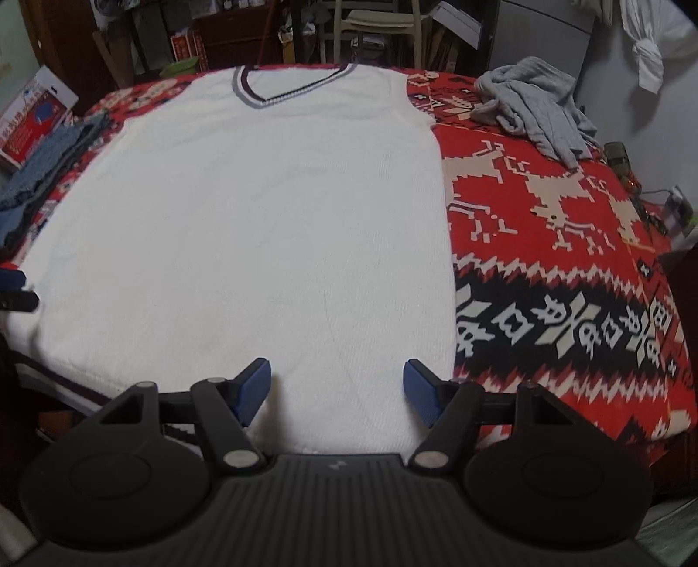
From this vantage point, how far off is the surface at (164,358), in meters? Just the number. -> 0.183
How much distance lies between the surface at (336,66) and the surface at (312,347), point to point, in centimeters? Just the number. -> 47.7
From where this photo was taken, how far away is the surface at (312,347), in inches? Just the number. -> 7.3
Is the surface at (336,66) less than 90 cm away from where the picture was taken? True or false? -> true
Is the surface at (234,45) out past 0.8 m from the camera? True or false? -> true
